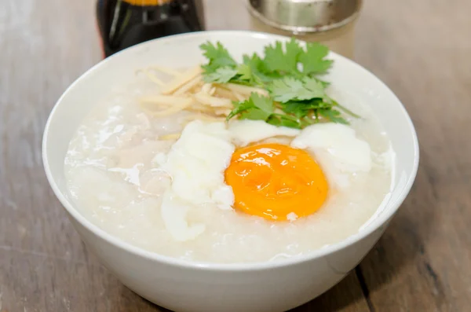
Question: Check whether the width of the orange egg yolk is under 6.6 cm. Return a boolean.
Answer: true

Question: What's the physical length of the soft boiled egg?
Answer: approx. 8.5 cm

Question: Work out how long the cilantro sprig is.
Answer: approx. 7.4 cm

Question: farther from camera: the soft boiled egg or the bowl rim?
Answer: the soft boiled egg

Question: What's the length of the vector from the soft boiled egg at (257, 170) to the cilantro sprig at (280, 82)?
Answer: approx. 5.3 cm

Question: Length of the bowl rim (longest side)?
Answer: approx. 12.6 cm

